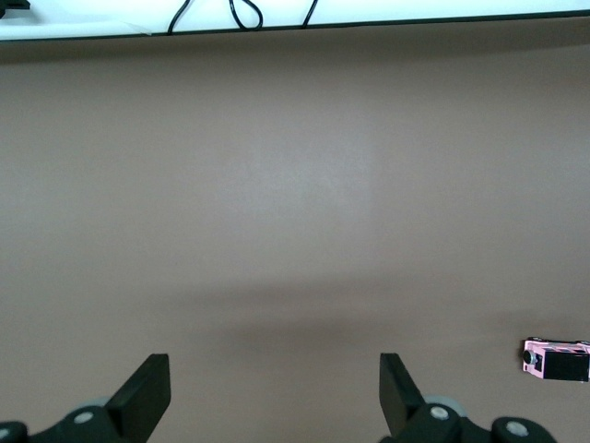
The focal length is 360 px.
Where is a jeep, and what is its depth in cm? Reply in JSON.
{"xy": [556, 360], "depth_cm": 53.3}
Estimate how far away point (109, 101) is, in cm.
58.0
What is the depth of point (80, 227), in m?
0.579
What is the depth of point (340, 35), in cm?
58.3
